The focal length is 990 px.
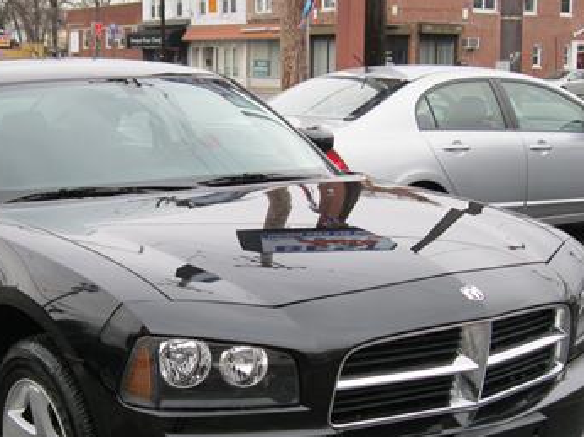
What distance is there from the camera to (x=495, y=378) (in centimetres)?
279

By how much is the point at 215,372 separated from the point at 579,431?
1255mm

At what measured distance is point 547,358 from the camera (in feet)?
9.89

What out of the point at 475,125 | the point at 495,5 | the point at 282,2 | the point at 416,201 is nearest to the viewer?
the point at 416,201

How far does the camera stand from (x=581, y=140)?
8.19 meters

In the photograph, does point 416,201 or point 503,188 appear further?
point 503,188

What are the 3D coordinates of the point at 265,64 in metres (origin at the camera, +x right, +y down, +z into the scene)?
(-1.53, -8.79, 57.23)

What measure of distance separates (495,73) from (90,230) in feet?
18.6

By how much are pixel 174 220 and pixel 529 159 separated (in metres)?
5.15

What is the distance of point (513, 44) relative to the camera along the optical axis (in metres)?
13.6

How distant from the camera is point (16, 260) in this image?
9.77ft

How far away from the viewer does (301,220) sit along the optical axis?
10.7 feet

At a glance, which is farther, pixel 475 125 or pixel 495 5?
pixel 495 5

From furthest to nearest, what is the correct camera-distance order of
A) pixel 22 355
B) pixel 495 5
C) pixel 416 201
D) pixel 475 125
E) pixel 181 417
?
pixel 495 5
pixel 475 125
pixel 416 201
pixel 22 355
pixel 181 417

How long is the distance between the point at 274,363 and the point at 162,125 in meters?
1.79

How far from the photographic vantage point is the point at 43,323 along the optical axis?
2.76 metres

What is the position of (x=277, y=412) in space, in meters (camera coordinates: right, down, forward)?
(-0.04, 0.48, 2.45)

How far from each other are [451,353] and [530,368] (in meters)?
0.37

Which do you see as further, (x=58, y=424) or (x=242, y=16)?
(x=242, y=16)

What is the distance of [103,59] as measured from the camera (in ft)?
14.9

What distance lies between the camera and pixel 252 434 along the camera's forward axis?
2.43m

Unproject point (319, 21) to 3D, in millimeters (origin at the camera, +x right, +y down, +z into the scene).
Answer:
(1359, -9879, 50338)

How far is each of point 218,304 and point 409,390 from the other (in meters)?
0.56
